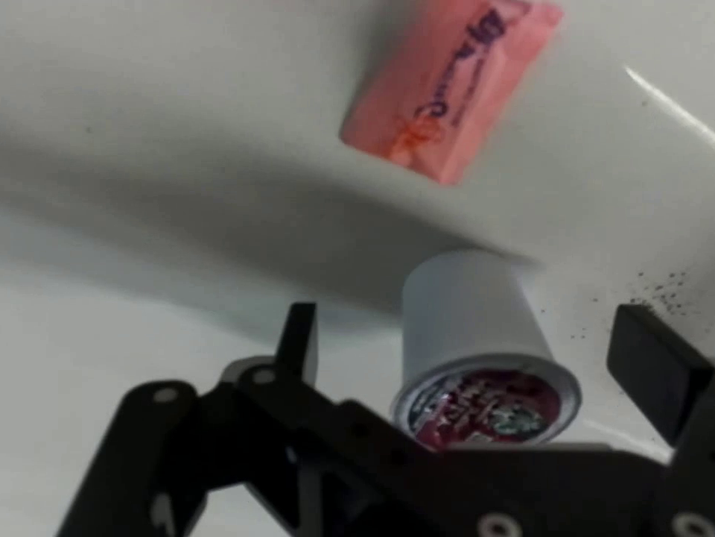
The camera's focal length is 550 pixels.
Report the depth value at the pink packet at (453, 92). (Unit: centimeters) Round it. Its depth is about 12 cm.
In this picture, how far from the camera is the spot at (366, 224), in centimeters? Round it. 15 cm from the camera.
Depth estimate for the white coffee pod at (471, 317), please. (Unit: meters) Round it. I'd estimate 0.14 m.
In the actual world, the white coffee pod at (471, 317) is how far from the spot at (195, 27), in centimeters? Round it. approx 9 cm
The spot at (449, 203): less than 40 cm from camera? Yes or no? yes
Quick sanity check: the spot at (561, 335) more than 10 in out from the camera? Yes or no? no
